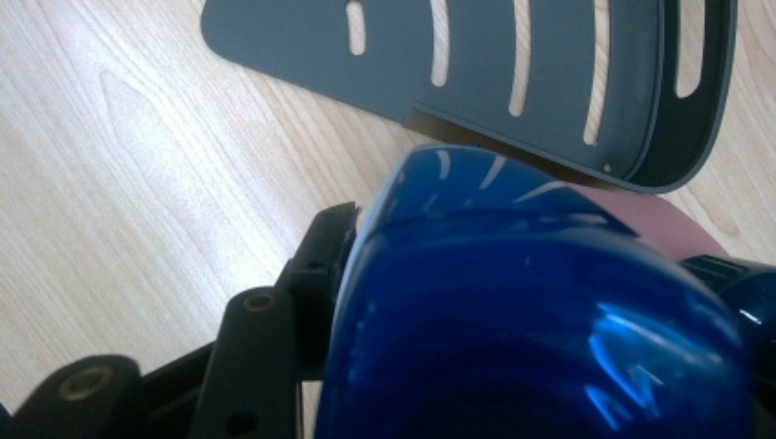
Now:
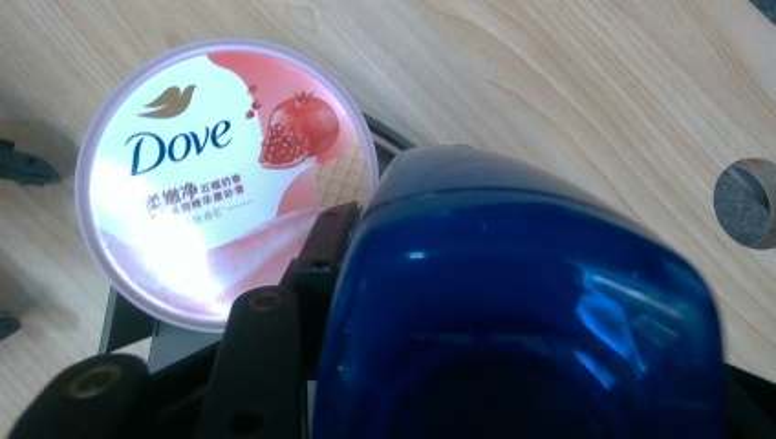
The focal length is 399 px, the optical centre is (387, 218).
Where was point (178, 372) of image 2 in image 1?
on the gripper
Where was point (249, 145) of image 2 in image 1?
out of view
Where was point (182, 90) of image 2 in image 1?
out of view
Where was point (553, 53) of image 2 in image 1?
out of view
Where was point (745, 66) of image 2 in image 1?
out of view
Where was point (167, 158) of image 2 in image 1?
out of view
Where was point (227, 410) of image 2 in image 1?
on the gripper
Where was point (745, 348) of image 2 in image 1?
out of view
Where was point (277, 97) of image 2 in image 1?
out of view
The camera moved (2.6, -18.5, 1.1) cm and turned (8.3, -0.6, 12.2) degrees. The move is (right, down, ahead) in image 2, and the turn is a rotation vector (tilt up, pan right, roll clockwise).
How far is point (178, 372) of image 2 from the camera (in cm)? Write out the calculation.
In image 1: it moves with the camera, so can't triangulate
Depth ≈ 6.6 cm
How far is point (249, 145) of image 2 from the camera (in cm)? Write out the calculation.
In image 1: out of view, so can't triangulate
Depth ≈ 12.8 cm
